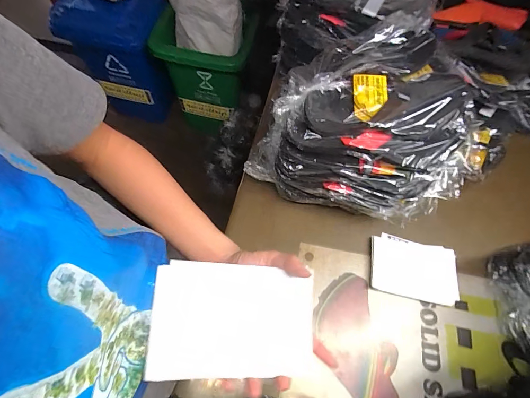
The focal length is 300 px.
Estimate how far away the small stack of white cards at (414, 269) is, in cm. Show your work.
Edge pixels: (370, 259), (457, 279)
Real size: about 17.6 cm
Size in pixels = sqrt((457 - 370)^2 + (279 - 259)^2) = 89 px
Distance from the camera = focal length * real size / size in pixels = 300 * 17.6 / 89 = 59.3 cm
